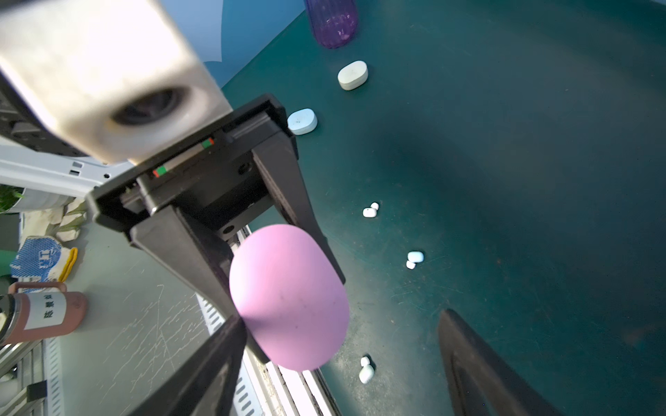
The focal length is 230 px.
Question: Horizontally speaking, is the pale blue case seen at [302, 121] right of the tool tip? (yes/no)
Answer: no

Question: In the direction the gripper is pointing, how far off is the pale blue case seen at [302, 121], in cm?
Answer: 41.2 centimeters

